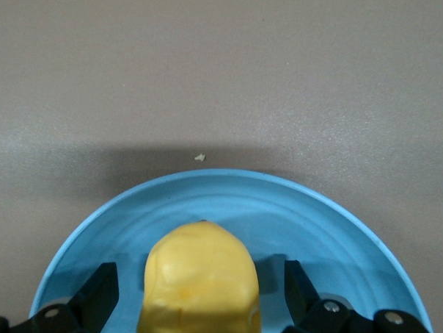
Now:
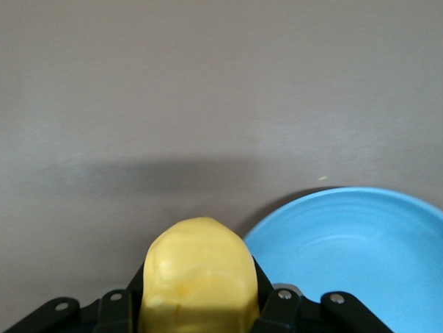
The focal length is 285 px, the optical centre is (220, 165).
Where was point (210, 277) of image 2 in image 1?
moved
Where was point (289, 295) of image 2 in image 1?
on the gripper
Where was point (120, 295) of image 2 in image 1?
on the gripper
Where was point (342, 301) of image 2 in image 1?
on the gripper
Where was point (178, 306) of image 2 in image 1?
moved
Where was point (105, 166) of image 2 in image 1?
out of view
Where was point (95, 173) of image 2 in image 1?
out of view
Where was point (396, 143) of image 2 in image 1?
[306, 111]
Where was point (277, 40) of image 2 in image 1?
out of view
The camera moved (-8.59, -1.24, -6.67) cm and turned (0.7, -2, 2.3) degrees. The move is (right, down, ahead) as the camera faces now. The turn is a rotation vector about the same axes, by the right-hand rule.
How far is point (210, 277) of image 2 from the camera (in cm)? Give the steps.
Same point in image 1: it moved, so can't triangulate
Estimated depth ≈ 11.4 cm
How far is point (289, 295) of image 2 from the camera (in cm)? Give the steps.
Same point in image 1: it moves with the camera, so can't triangulate
Estimated depth ≈ 11.5 cm
